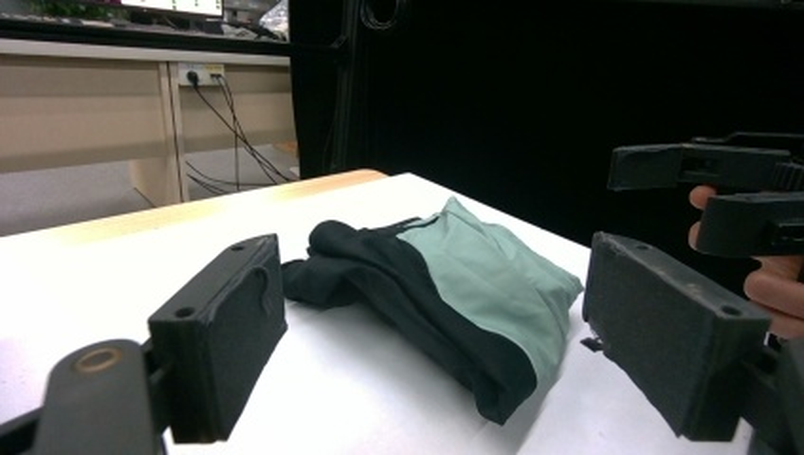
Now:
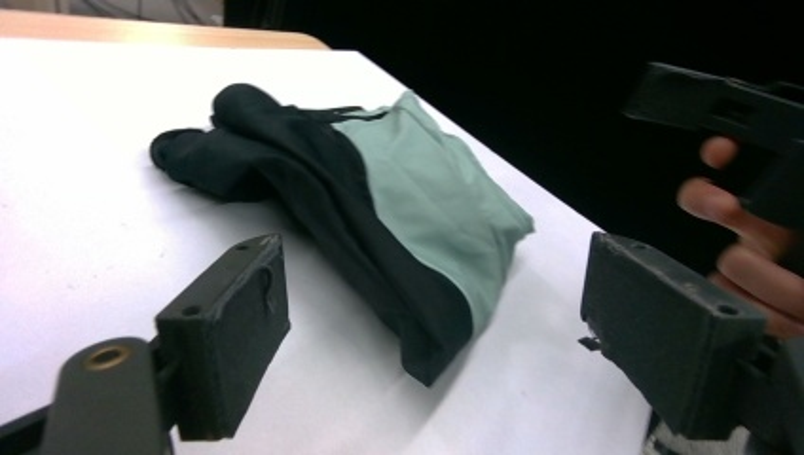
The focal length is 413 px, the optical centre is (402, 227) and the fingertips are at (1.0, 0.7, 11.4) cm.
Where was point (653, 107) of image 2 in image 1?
[631, 178]
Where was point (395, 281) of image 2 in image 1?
[460, 343]
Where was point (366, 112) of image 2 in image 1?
[423, 220]
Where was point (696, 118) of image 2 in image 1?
[672, 177]
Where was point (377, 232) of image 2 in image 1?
[442, 310]
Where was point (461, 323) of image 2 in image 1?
[522, 370]
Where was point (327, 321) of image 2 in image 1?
[414, 388]
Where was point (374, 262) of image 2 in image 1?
[442, 332]
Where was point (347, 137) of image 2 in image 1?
[408, 242]
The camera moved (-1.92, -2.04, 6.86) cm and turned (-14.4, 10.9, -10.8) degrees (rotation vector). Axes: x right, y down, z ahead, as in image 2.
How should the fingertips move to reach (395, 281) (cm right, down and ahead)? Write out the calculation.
Match in image 1: (460, 343)
Lens distortion: small
With the camera's turn undone = (460, 343) rotated by (14.4, -10.9, 10.8) degrees = (368, 237)
Shift in y = 237 − 281 = -44 px
Pixels from centre = 237 − 227 = 10 px
Depth = (focal length × move down − pixels from centre × move ahead) / shift = (413 × (-2.04) − 10 × 6.86) / (-44) = (-842.52 − 68.6) / (-44) = -911.12 / (-44) = 20.7 cm
Right of the camera = (x − centre x) × depth / focal length = (395 − 402) × 20.7 / 413 = -0.4 cm
Down from the camera = (y − centre y) × depth / focal length = (281 − 227) × 20.7 / 413 = 2.7 cm
From the fingertips = (right, down, depth) − fingertips = (-0.4, 2.7, 20.7) − (1.0, 0.7, 11.4) = (-1.4, 2.0, 9.3) cm
Between the fingers? no
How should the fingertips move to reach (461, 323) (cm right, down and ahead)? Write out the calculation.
Match in image 1: (522, 370)
Lens distortion: small
With the camera's turn undone = (522, 370) rotated by (14.4, -10.9, 10.8) degrees = (419, 270)
Shift in y = 270 − 323 = -53 px
Pixels from centre = 270 − 227 = 43 px
Depth = (focal length × move down − pixels from centre × move ahead) / shift = (413 × (-2.04) − 43 × 6.86) / (-53) = (-842.52 − 294.98) / (-53) = -1137.5 / (-53) = 21.5 cm
Right of the camera = (x − centre x) × depth / focal length = (461 − 402) × 21.5 / 413 = 3.1 cm
Down from the camera = (y − centre y) × depth / focal length = (323 − 227) × 21.5 / 413 = 5.0 cm
From the fingertips = (right, down, depth) − fingertips = (3.1, 5.0, 21.5) − (1.0, 0.7, 11.4) = (2.1, 4.3, 10.1) cm
Between the fingers? no
